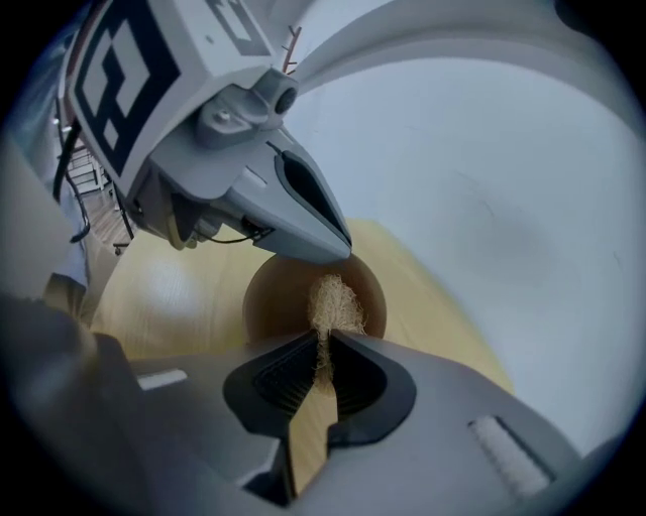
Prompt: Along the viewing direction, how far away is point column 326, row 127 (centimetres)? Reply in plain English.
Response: The camera sees point column 326, row 127 at a depth of 69.0 cm.

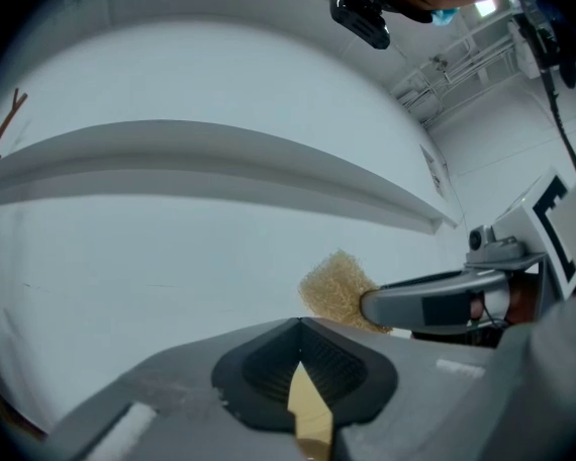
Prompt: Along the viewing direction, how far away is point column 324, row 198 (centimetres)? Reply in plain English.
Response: The camera sees point column 324, row 198 at a depth of 60.2 cm.

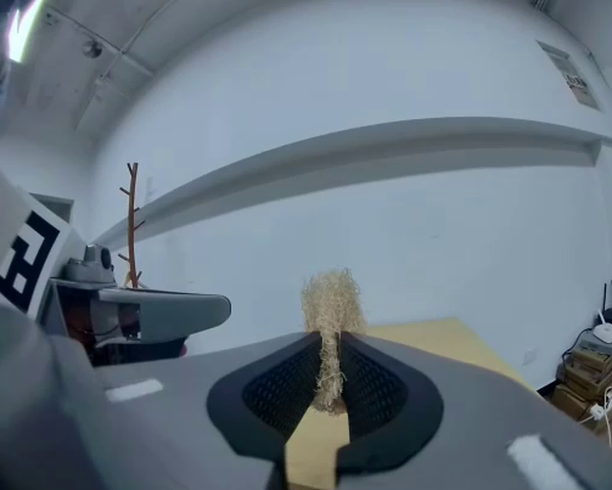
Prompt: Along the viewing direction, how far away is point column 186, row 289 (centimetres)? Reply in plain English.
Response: The camera sees point column 186, row 289 at a depth of 101.2 cm.

